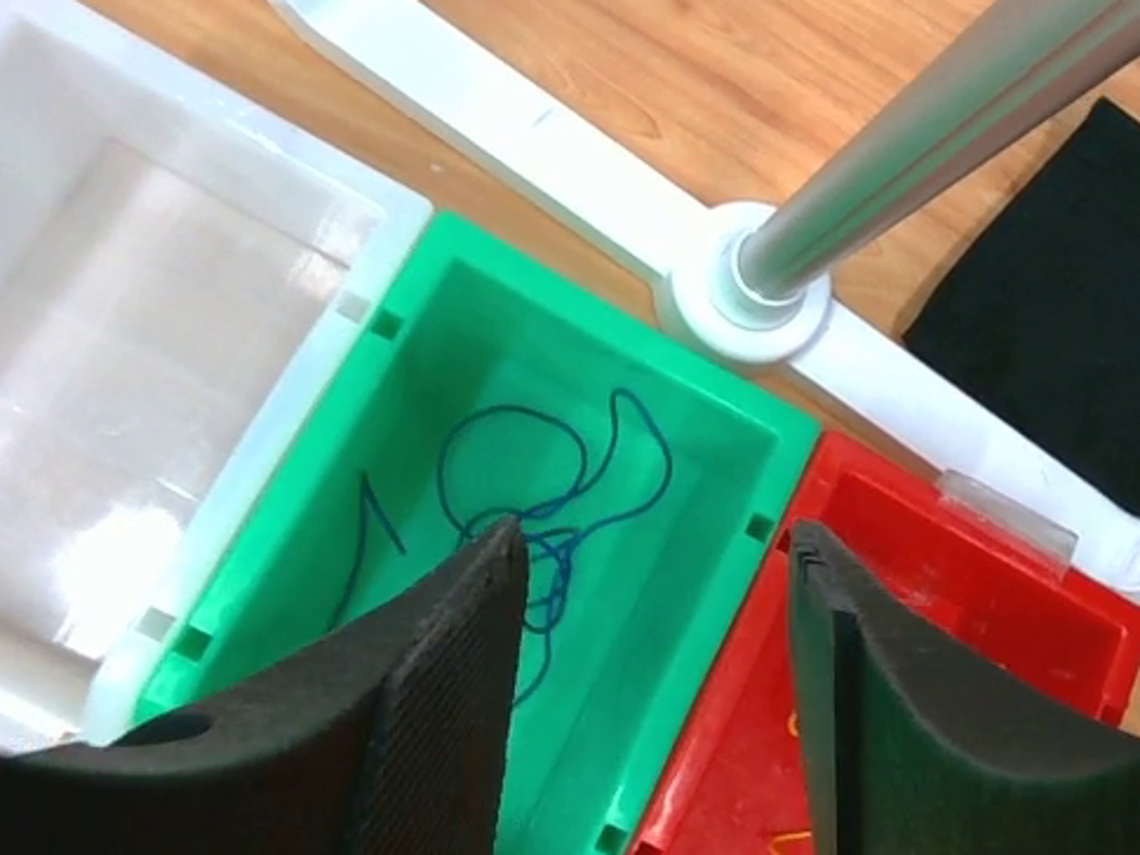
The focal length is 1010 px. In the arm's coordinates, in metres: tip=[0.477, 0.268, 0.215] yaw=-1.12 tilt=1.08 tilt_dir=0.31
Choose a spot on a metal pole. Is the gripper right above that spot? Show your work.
Metal pole: pixel (1033, 66)
Going straight down, the gripper lands at: (530, 581)
Gap right in the image: about 0.062 m
Gap up in the image: about 0.083 m
Image right, in the arm's axes = (cos(yaw), sin(yaw)) = (cos(-1.12), sin(-1.12)) = (0.436, -0.900)
Image up, in the arm's axes = (-sin(yaw), cos(yaw)) = (0.900, 0.436)
Move = gap right * image right + gap up * image up = 0.062 * (0.436, -0.900) + 0.083 * (0.900, 0.436) = (0.102, -0.020) m
Goal = tip + move = (0.477, 0.268) + (0.102, -0.020) = (0.579, 0.248) m
Length of the move = sqrt(0.102^2 + (-0.020)^2) = 0.104 m
Lined up (within 0.02 m)? 0.104 >= 0.02, so no
